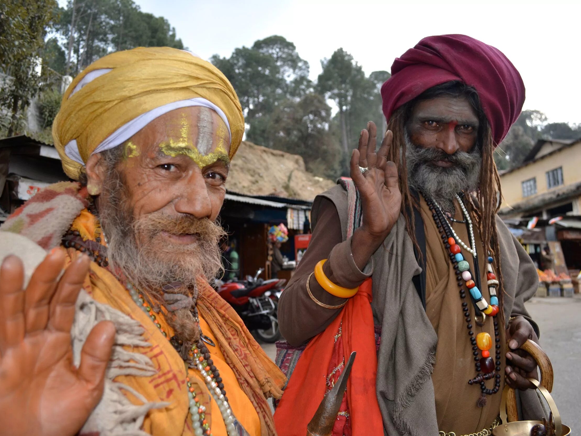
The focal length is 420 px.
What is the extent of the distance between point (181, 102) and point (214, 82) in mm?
159

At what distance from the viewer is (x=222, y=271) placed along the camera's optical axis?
1824 millimetres

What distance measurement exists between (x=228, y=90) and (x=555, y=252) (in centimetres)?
2056

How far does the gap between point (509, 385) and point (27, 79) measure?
1073 cm

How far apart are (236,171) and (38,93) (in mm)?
12794

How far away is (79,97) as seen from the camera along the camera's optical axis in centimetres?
135

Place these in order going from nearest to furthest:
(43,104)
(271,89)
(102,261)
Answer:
(102,261), (43,104), (271,89)

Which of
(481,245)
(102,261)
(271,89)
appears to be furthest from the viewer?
(271,89)

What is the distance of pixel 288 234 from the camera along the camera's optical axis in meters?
14.2

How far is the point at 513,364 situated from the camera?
6.34ft

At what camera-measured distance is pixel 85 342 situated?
828mm

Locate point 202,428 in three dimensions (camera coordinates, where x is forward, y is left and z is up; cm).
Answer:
(119, 25, -60)

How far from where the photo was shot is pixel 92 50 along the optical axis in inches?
1226

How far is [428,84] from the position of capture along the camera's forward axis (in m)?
2.04

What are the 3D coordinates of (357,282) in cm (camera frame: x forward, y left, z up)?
(164, -26, -25)

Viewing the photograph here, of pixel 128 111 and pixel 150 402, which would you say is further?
pixel 128 111

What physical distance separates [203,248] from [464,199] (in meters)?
1.53

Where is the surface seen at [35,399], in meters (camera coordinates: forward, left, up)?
(0.76, 0.47, -0.34)

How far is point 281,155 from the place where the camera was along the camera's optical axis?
1059 inches

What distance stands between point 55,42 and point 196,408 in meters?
32.7

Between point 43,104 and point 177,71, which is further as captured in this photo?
point 43,104

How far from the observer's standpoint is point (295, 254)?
12386 mm

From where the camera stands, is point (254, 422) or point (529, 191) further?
point (529, 191)
